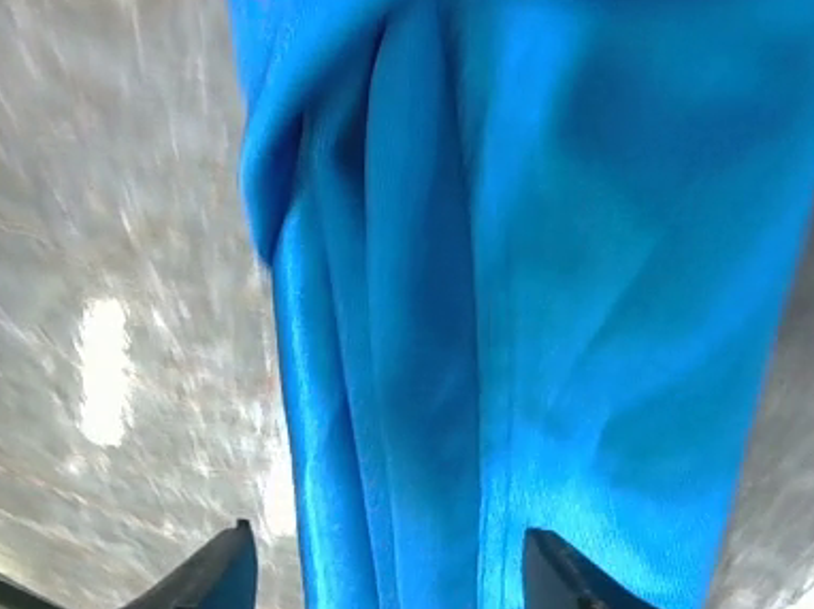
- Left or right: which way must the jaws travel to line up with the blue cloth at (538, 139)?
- Hmm, right.
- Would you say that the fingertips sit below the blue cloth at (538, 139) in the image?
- Yes.
